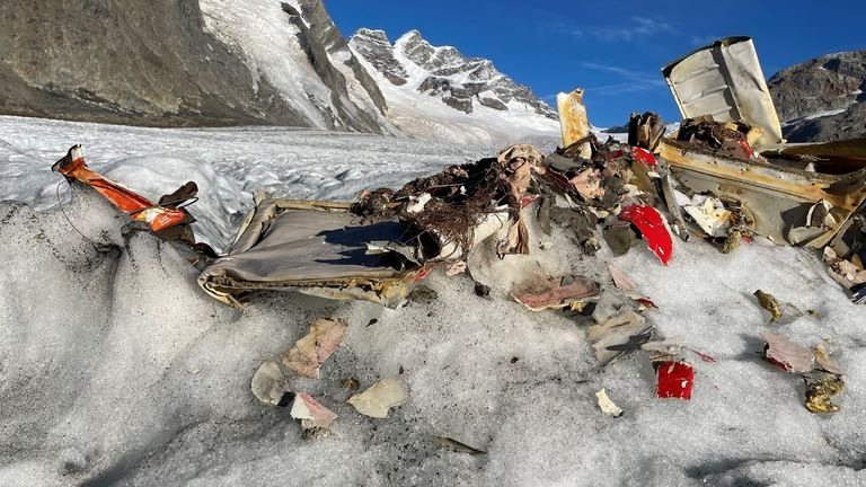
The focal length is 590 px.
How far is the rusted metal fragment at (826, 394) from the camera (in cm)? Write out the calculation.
Edge pixels: (806, 390), (842, 390)
Physical size ≈ 16.4 cm
Apparent size = 842 - 806 = 36 px
Depth = focal length × physical size / apparent size = 590 × 16.4 / 36 = 268.8 cm
